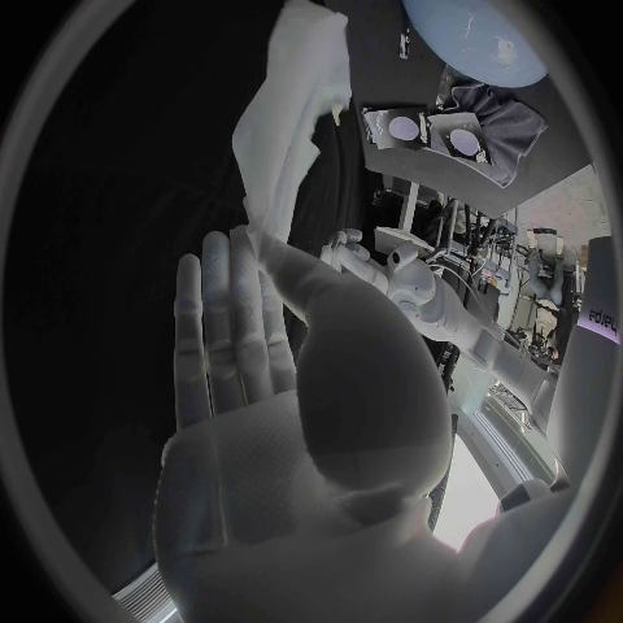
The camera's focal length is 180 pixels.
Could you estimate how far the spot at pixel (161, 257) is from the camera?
~329 mm
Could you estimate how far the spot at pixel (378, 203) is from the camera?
~2458 mm
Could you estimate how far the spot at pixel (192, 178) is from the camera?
~330 mm
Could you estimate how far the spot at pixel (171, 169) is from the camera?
~274 mm
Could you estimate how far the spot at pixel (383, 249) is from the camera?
~2066 mm
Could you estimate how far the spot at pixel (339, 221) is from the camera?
~1406 mm
